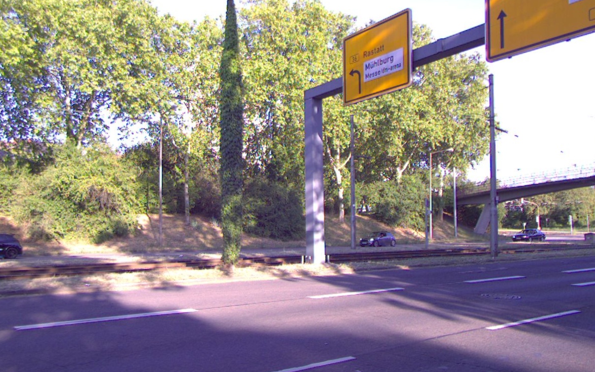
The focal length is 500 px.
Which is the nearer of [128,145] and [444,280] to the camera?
[444,280]

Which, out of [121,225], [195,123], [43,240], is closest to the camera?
[43,240]

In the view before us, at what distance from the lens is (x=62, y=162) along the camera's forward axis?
1446 inches

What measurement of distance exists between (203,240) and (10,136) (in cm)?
1710

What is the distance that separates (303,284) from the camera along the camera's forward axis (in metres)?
12.4

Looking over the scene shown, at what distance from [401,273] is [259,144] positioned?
137 ft

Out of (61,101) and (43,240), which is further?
(61,101)

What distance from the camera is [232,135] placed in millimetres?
14813

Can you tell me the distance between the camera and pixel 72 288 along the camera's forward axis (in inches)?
413

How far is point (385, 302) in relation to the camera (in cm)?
982

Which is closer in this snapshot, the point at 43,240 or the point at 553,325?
the point at 553,325

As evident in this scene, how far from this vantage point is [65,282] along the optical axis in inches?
424

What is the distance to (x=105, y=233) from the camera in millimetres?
36389

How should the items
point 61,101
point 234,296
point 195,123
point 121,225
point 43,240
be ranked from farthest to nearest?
point 195,123, point 61,101, point 121,225, point 43,240, point 234,296

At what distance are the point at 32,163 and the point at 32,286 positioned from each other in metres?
34.3

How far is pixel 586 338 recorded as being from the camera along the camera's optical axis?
7128mm

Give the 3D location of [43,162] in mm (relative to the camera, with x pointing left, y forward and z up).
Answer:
(21966, 40899, 1990)

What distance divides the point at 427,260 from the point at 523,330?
39.4 feet

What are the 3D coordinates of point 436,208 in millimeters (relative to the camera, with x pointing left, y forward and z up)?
(-18666, 70485, -3028)

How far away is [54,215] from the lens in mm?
33785

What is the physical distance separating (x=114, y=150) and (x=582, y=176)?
48.3 m

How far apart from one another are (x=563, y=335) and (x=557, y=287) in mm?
5981

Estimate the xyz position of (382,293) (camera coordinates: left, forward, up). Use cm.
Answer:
(-182, 1103, -225)
